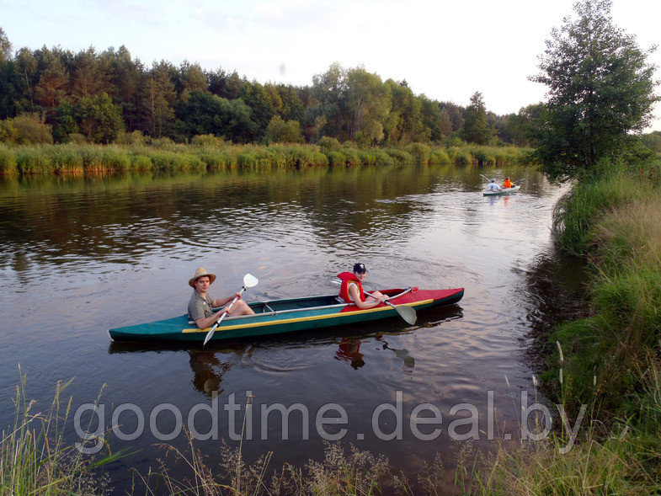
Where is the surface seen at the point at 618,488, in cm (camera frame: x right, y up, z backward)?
(168, -140, -250)

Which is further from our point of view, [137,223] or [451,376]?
[137,223]

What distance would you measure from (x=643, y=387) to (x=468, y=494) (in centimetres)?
185

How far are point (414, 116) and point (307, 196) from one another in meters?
48.9

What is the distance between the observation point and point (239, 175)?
31719 mm

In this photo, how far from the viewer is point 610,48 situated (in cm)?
1220

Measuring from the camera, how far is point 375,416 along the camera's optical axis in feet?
15.3

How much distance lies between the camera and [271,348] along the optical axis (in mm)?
6289

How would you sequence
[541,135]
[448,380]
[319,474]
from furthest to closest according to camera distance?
[541,135]
[448,380]
[319,474]

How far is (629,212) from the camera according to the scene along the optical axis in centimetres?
792

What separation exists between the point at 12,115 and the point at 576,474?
65827 millimetres

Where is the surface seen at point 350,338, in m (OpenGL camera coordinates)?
(0.31, -1.41, -6.61)

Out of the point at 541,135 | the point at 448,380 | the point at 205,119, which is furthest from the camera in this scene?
the point at 205,119

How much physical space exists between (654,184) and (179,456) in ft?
38.4

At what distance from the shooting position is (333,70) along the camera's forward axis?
51.9 metres

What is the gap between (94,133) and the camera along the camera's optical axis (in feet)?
154

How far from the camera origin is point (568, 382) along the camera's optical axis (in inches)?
174

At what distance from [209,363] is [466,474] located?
11.7ft

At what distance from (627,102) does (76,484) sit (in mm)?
14376

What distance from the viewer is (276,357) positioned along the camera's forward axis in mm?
6023

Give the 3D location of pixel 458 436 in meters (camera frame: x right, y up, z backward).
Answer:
(1.29, -1.90, -4.31)

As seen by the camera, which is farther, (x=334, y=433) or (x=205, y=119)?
(x=205, y=119)

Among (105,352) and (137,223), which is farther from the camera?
(137,223)
